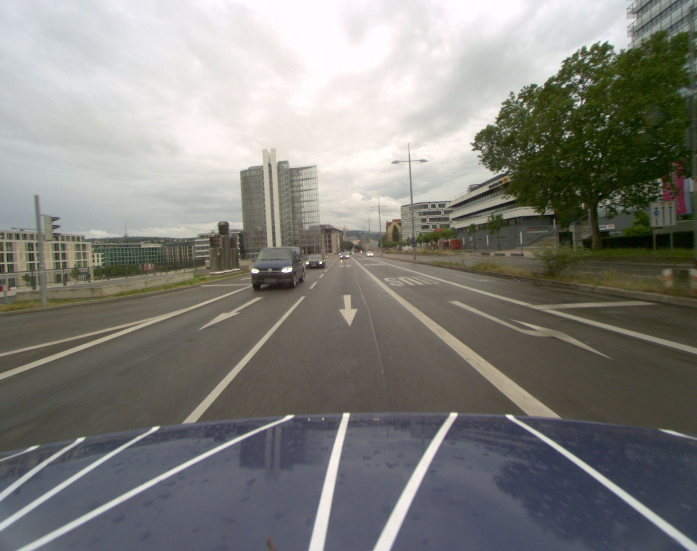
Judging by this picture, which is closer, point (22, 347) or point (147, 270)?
point (22, 347)

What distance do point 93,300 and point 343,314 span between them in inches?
407

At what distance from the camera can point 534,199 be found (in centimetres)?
2896

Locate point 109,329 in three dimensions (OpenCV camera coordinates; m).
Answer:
(-5.82, 1.30, 7.81)

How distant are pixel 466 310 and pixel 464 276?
11.8m

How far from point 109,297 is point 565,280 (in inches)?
717

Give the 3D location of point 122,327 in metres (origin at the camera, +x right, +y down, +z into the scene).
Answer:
(-5.73, 1.28, 8.12)

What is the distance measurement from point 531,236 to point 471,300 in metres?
68.1

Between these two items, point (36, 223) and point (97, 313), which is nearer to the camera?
point (97, 313)

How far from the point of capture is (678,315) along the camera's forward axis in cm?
737

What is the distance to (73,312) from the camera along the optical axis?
1083 cm

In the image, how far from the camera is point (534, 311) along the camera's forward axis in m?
9.07

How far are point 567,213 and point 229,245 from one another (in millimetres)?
31598

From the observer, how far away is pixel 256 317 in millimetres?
8773

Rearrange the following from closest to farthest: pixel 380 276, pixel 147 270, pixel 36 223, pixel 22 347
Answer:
pixel 22 347
pixel 36 223
pixel 380 276
pixel 147 270

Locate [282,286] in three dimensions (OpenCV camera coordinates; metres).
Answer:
(-2.88, 0.44, 13.96)

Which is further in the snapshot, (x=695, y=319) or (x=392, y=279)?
(x=392, y=279)

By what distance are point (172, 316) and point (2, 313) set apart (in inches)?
300

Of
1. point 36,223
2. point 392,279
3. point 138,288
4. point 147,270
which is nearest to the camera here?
point 36,223

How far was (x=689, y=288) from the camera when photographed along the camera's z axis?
24.1ft

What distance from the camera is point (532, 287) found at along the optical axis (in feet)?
42.9

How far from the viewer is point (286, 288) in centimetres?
1513

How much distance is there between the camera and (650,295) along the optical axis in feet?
27.3
